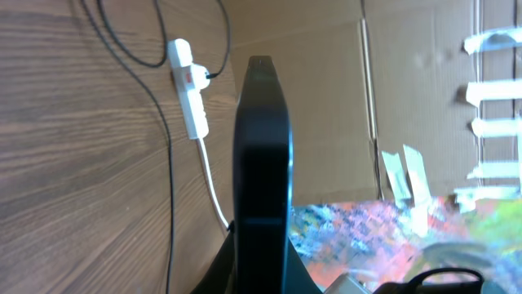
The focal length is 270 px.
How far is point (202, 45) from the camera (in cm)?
70.7
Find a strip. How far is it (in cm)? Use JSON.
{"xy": [497, 39], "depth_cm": 77.8}
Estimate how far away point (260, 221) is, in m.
0.06
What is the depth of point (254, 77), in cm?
7.9
